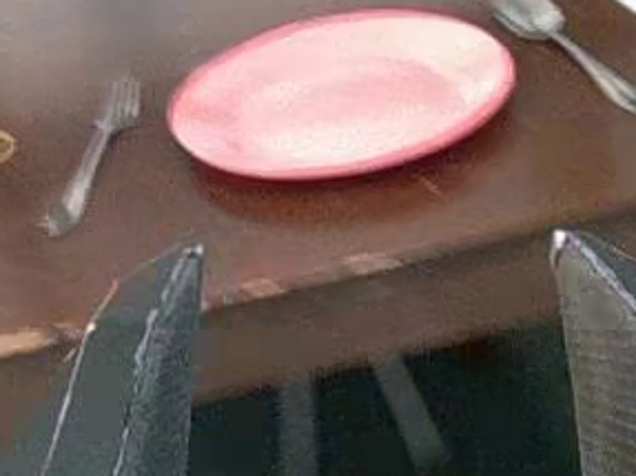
What's the spatial distance between pixel <29, 160> and the spoon at <563, 38>? Answer in cm.
33.0 centimeters
What's the spatial distance between pixel <428, 18> and pixel <60, 273>? Answer in cm.
27.8 centimeters
What's the spatial distance between pixel <408, 85> and pixel <344, 213>? Answer in cm.
11.6 centimeters
What's the spatial distance between pixel <563, 295> and pixel <207, 109>? Answer in cm.
42.5 centimeters
Is the spoon at <563, 38> less than 100 centimeters from the camera?
Yes
what depth is pixel <428, 18> at
Answer in cm.
55.6 centimeters
